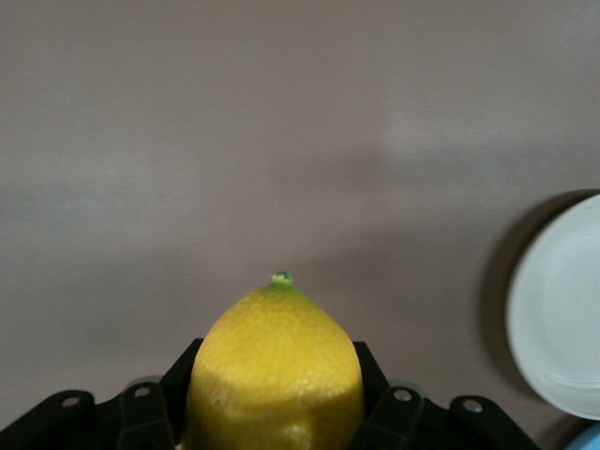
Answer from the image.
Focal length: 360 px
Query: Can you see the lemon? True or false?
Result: true
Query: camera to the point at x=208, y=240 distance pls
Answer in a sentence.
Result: It's about 29.0 cm away.
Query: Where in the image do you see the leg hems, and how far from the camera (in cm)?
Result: This photo doesn't show any leg hems.
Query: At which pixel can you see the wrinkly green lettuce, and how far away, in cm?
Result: This photo doesn't show any wrinkly green lettuce.
